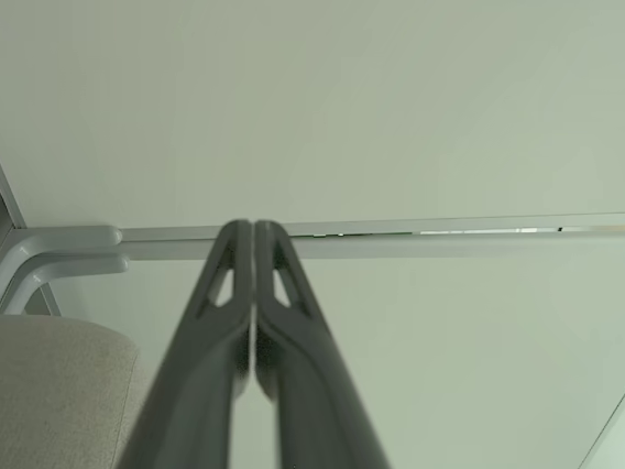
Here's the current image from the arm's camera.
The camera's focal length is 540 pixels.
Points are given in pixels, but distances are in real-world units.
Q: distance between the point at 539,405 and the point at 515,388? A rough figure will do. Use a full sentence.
The Euclidean distance from the point at 539,405 to the point at 515,388 measures 0.10 m.
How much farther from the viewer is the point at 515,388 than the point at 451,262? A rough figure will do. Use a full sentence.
The difference in camera distance, the point at 515,388 minus the point at 451,262, is 0.25 m.
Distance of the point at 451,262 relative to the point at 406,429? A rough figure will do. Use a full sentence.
A straight line from the point at 406,429 to the point at 451,262 would be 0.53 m long.
